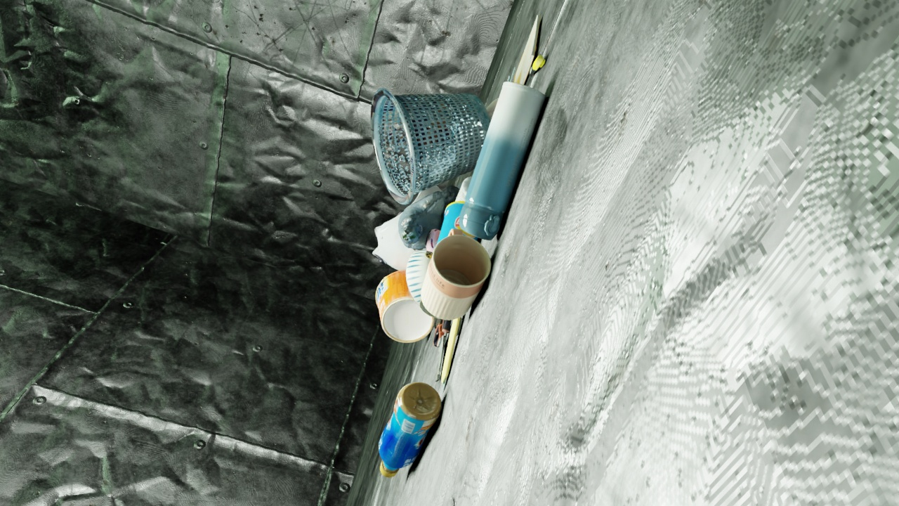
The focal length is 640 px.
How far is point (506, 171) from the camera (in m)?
0.880
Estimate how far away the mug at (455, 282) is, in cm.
92.6
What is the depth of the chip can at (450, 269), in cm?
111.0
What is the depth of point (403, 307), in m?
1.438
